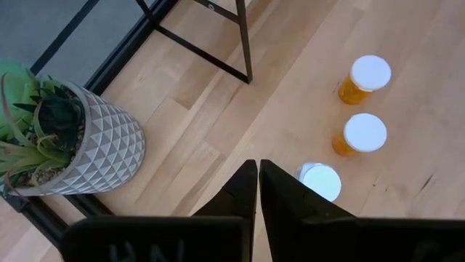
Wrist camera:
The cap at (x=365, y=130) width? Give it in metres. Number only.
0.045
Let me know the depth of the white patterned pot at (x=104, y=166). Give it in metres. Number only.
0.271
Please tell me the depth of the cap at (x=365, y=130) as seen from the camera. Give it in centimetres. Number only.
26.7
